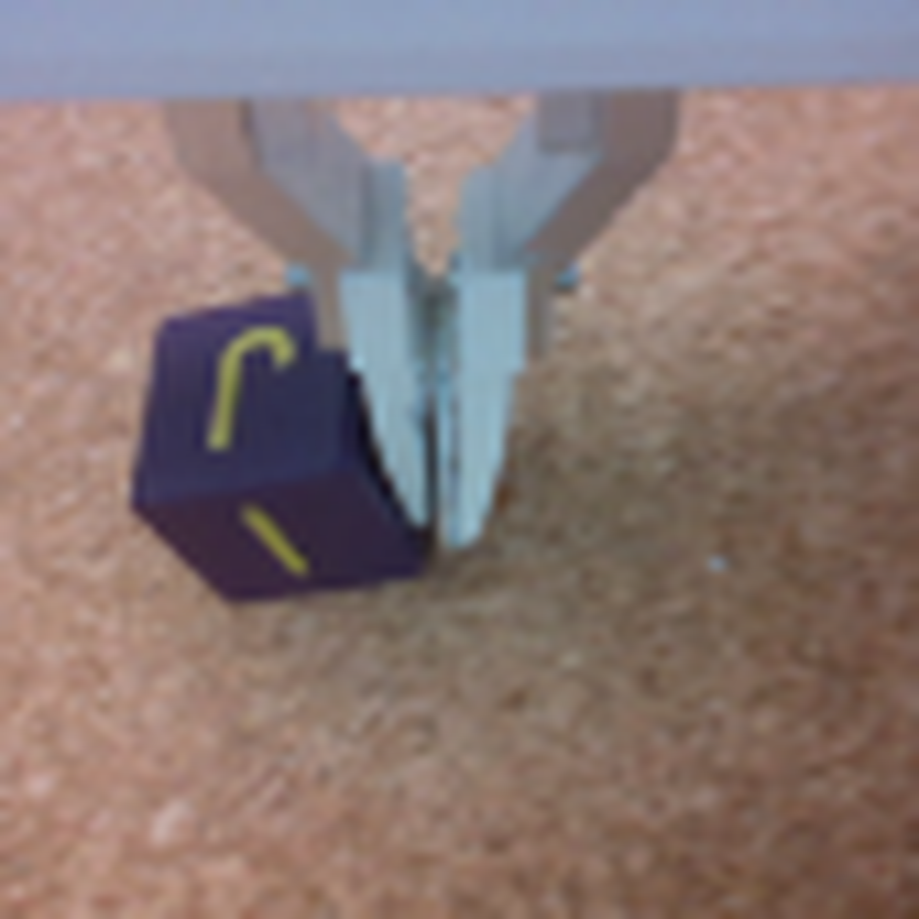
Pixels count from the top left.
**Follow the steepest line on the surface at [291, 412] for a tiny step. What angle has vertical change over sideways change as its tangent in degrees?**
Approximately 4°

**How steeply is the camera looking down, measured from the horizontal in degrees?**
Approximately 54°

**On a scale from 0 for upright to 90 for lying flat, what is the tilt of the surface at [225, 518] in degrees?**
Approximately 2°

